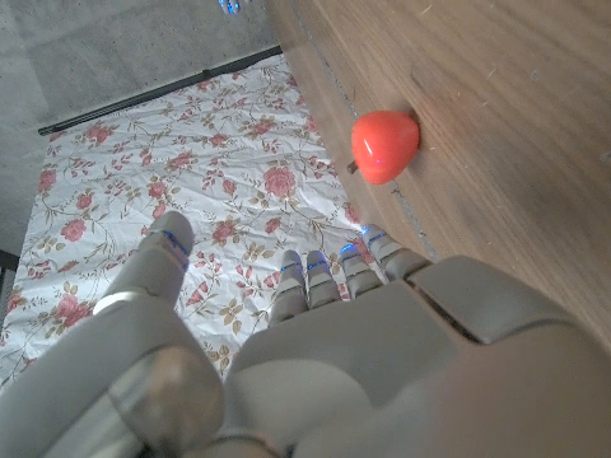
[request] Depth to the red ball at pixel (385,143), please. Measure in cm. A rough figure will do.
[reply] Close to 24 cm.
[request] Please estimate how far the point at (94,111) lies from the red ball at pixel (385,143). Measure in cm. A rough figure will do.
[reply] 120 cm or so.
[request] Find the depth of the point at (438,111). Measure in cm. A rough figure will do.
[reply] It's about 21 cm away.
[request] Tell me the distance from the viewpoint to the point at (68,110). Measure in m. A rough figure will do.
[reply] Close to 1.04 m.
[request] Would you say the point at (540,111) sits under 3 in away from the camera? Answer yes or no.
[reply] no
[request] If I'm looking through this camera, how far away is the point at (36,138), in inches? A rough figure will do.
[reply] Close to 43 in.
